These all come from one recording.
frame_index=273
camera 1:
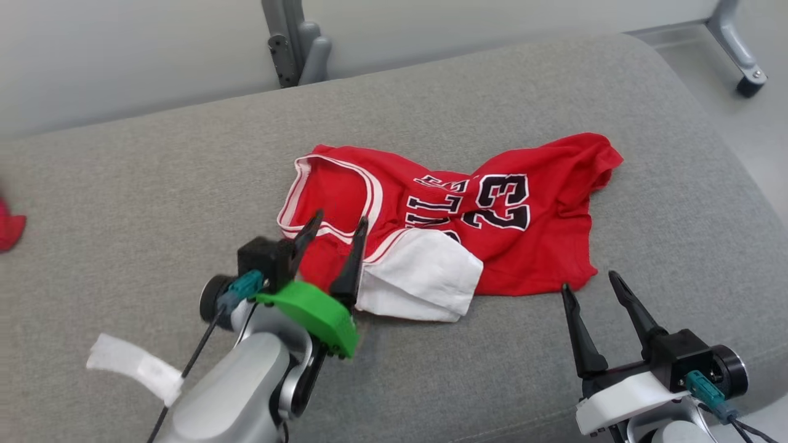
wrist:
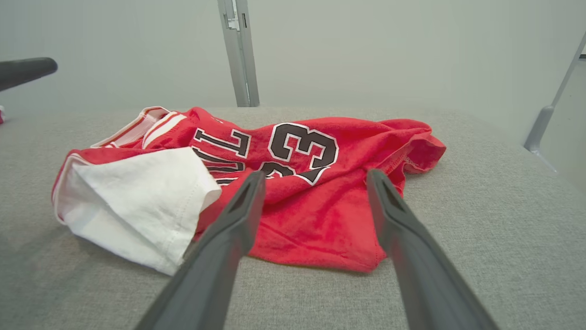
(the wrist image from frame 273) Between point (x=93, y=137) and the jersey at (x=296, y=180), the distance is 350 mm.
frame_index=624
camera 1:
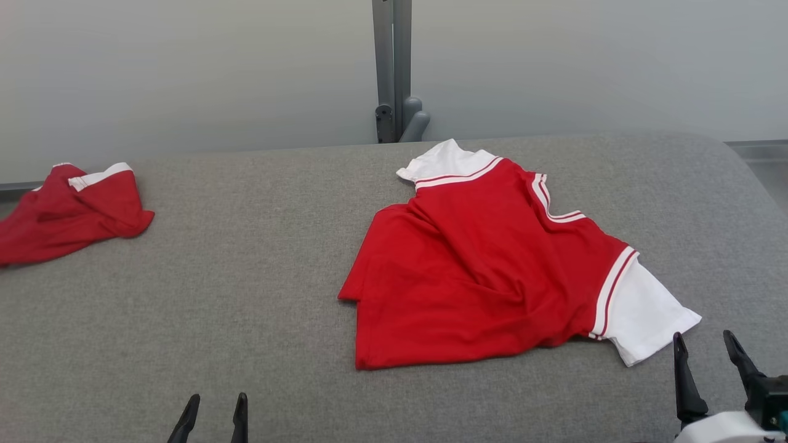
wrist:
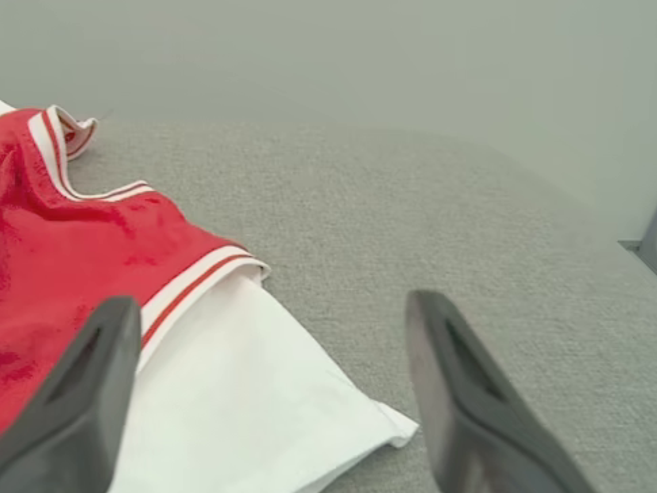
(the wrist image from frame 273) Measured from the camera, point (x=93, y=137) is 396 mm away.
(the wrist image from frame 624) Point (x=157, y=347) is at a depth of 261 mm.
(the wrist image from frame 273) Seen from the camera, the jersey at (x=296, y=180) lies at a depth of 236 mm.
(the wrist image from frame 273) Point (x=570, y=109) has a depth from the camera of 1006 mm.
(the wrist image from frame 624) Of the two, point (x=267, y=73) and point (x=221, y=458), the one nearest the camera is point (x=221, y=458).
